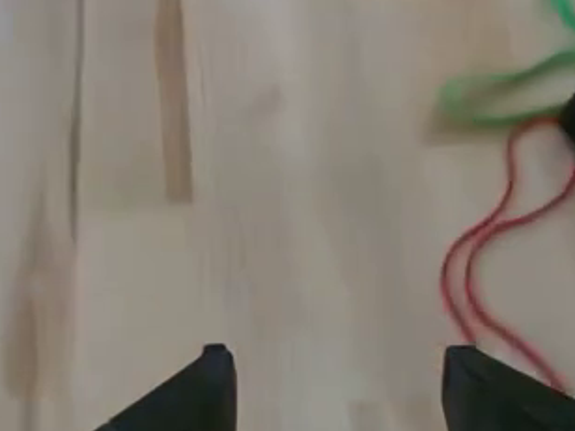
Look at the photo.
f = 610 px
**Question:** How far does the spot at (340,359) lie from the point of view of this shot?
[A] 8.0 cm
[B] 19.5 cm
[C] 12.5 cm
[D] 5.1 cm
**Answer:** [B] 19.5 cm

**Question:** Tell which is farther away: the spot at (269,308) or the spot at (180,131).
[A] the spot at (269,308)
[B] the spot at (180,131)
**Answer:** [B] the spot at (180,131)

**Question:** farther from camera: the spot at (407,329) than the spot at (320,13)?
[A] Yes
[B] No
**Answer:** [B] No

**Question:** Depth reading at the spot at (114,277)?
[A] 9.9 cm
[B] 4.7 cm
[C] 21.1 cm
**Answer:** [C] 21.1 cm

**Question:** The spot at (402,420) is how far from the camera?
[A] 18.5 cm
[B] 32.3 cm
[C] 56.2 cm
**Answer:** [A] 18.5 cm

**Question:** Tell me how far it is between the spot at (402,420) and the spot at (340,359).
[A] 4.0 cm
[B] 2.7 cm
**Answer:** [B] 2.7 cm

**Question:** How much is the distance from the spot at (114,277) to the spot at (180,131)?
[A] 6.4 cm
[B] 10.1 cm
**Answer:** [A] 6.4 cm

